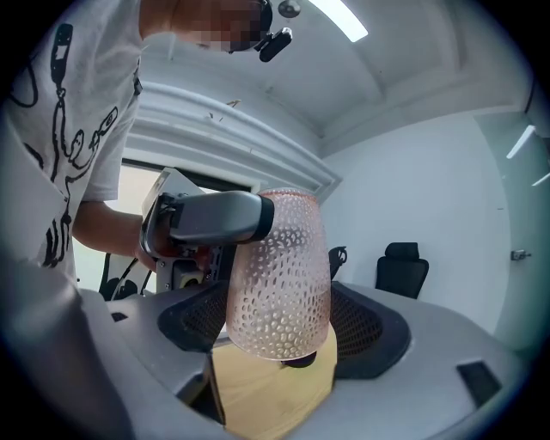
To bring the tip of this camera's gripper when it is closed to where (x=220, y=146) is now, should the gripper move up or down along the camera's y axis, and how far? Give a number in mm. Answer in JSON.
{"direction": "up", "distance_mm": 833}

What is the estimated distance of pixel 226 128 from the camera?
951 millimetres

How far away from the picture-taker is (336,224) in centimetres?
166.0

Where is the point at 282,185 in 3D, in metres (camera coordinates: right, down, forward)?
(0.092, -0.473, 1.718)

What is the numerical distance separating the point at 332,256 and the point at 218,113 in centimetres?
151.8

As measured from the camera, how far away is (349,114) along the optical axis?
1624mm

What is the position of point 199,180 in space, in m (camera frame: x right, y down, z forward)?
(-0.869, -0.464, 1.343)

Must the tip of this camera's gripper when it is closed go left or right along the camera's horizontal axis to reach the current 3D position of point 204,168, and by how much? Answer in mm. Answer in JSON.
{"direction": "left", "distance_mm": 736}

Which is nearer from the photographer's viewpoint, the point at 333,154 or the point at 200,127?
the point at 200,127

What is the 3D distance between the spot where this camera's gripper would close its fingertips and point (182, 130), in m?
1.485

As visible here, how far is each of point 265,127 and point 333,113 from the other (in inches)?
67.13

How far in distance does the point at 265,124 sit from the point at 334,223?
5.326 ft

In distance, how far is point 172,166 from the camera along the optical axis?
1.147 meters

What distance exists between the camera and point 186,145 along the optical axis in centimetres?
104.6

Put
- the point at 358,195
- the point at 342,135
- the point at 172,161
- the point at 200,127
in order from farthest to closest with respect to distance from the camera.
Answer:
the point at 342,135 → the point at 358,195 → the point at 172,161 → the point at 200,127

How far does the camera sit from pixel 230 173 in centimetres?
133.5

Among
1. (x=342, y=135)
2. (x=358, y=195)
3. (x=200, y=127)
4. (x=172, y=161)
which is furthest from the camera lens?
(x=342, y=135)

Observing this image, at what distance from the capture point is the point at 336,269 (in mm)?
1224

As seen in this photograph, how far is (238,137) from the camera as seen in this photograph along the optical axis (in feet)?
3.446

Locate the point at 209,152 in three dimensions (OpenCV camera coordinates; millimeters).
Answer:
(-693, -711, 1191)

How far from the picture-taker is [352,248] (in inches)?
55.79

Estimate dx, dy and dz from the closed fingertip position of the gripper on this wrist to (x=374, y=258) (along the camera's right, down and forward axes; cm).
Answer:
(107.2, 35.6, 107.5)

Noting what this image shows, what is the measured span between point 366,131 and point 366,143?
0.638 ft

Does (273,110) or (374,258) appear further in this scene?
(273,110)

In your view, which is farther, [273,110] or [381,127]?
[273,110]

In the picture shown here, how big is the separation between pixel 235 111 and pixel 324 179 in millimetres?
1403

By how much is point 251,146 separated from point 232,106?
0.428 metres
